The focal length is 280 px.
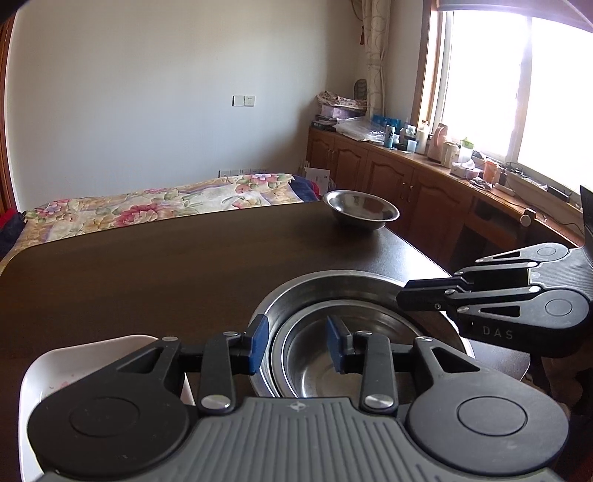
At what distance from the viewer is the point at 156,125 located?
1593 mm

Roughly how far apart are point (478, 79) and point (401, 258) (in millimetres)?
1710

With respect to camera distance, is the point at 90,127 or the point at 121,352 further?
the point at 90,127

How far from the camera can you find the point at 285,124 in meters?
2.04

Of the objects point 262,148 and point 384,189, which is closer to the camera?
point 384,189

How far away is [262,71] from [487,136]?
1.64 m

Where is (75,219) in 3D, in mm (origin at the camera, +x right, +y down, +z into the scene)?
(-951, -165, 873)

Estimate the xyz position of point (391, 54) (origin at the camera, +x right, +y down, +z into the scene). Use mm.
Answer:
(696, -1543, 1582)

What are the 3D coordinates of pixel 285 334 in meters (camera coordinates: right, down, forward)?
(-0.010, 0.054, 0.189)

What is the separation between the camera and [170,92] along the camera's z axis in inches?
59.59

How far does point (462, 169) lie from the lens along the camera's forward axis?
1134 mm

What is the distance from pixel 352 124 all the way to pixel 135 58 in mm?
1619

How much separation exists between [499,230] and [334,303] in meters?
1.15

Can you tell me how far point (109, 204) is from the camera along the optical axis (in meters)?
1.03

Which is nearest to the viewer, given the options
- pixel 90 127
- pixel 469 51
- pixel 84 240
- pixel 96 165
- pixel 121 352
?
pixel 121 352

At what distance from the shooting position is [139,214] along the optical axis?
98.4 centimetres

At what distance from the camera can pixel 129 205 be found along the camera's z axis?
1.04 m

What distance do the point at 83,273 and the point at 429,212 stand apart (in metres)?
1.40

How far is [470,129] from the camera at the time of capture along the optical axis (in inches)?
54.80

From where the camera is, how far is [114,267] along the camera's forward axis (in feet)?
0.98

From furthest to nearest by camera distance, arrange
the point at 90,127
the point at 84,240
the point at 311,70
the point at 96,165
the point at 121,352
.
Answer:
the point at 311,70 → the point at 96,165 → the point at 90,127 → the point at 84,240 → the point at 121,352

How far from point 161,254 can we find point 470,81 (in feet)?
6.45
